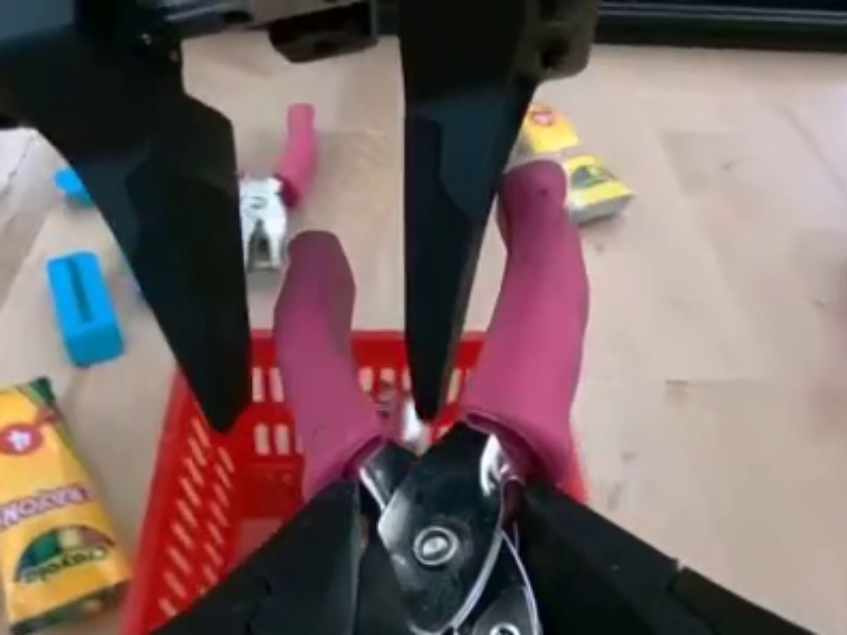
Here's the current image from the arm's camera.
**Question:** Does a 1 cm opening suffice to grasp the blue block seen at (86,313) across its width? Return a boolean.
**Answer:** False

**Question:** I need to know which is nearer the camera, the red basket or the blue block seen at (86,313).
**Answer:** The red basket

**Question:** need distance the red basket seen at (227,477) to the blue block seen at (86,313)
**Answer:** 10.9 cm

